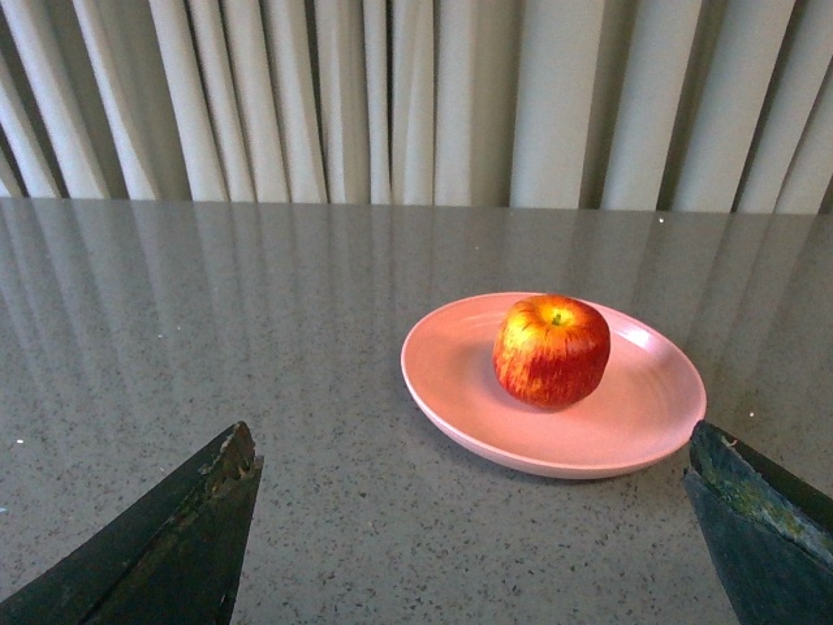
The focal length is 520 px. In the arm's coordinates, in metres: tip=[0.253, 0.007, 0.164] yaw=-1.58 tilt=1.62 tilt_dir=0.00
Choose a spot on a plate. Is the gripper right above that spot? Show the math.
Plate: pixel (456, 392)
Going straight down, the gripper lands: below the picture
Error right in the picture: about 0.023 m
Error up in the picture: about 0.212 m
Picture right, in the arm's axes = (cos(yaw), sin(yaw)) = (cos(-1.58), sin(-1.58)) = (-0.009, -1.000)
Picture up, in the arm's axes = (-sin(yaw), cos(yaw)) = (1.000, -0.009)
Move = error right * picture right + error up * picture up = 0.023 * (-0.009, -1.000) + 0.212 * (1.000, -0.009) = (0.212, -0.025) m
New position = tip + move = (0.253, 0.007) + (0.212, -0.025) = (0.465, -0.018) m
Distance to move = sqrt(0.212^2 + (-0.025)^2) = 0.213 m
Lined up (within 0.02 m)? 0.213 >= 0.02, so no
